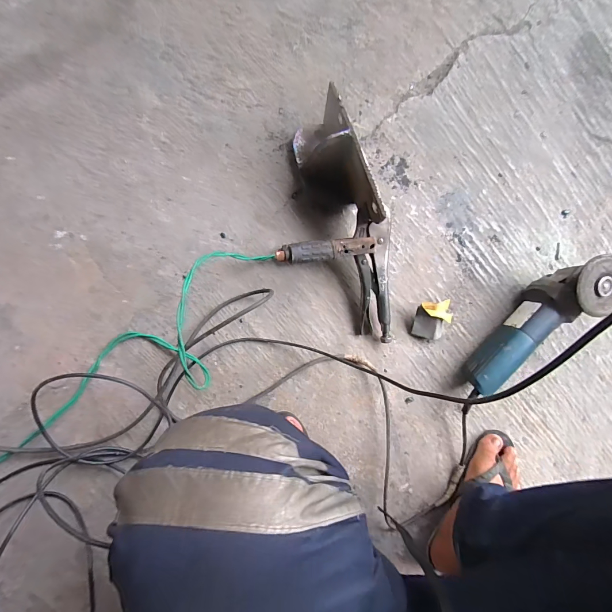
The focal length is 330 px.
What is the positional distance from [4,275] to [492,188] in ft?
2.511

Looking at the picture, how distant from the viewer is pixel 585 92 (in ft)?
1.945

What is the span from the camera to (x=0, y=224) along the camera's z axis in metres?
0.453

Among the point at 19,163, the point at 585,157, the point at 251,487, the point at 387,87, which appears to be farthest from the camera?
the point at 585,157

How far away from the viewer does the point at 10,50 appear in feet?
1.478

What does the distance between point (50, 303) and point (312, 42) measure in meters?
0.556

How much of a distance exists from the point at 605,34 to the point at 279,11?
23.24 inches

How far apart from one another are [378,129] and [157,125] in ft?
1.116

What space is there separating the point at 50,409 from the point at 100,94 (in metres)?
0.452

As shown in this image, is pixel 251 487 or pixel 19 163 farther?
pixel 19 163

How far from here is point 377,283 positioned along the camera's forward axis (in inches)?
19.71

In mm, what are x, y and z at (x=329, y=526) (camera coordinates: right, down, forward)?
(13, 119, 178)

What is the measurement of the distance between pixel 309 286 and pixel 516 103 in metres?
0.486

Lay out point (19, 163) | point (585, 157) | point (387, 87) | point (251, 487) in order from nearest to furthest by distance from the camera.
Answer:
point (251, 487)
point (19, 163)
point (387, 87)
point (585, 157)

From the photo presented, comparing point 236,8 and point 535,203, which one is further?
point 535,203

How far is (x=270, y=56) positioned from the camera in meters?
0.507

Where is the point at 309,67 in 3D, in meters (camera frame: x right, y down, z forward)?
(0.005, -0.374, 0.517)

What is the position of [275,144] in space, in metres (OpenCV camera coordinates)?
(-0.047, -0.250, 0.512)

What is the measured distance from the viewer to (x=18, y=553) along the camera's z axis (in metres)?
0.455

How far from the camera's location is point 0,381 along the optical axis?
0.465m

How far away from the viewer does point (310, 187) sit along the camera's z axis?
1.673ft

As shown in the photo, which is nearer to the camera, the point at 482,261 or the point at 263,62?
the point at 263,62

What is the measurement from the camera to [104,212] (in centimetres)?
47.2
